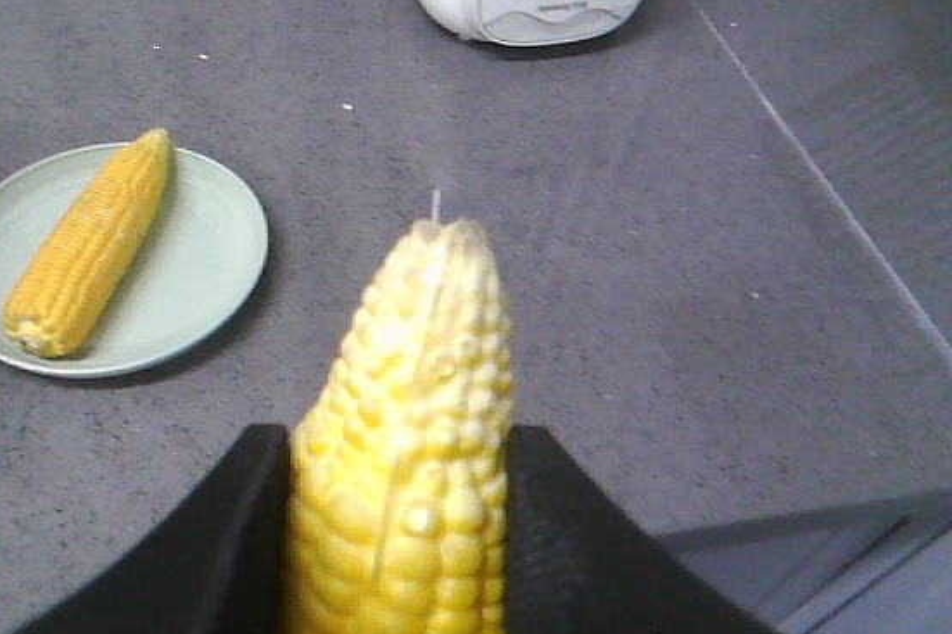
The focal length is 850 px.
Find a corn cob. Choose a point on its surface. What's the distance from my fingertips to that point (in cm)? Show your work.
Where the fingertips would meet: pixel (398, 487), depth ~ 12.0 cm
Corn cob: pixel (56, 306), depth ~ 49.4 cm
Forward = object depth - fingertip depth = 49.4 - 12.0 = 37.4 cm
Right of the fingertips ~ -19.7 cm
Down from the fingertips ~ -1.2 cm
Total distance = sqrt(forward**2 + right**2 + down**2) = sqrt(37.4**2 + (-19.7)**2 + (-1.2)**2) = 42.3 cm
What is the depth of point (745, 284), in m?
0.597
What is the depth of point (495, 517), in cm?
9.4
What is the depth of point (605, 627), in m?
0.073
